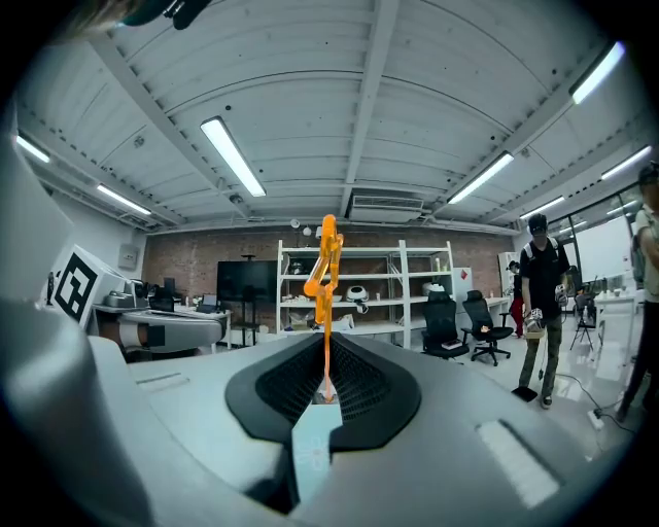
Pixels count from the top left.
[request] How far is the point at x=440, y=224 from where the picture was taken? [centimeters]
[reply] around 287.6 cm
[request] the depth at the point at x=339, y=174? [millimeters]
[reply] around 2122 mm
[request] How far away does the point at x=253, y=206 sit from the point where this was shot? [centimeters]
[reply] around 289.5 cm
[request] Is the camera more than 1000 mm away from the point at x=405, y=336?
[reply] yep
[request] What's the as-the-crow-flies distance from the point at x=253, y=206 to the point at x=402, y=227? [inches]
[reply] around 123.4 in
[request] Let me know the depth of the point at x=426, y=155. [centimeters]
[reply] around 161.9 cm
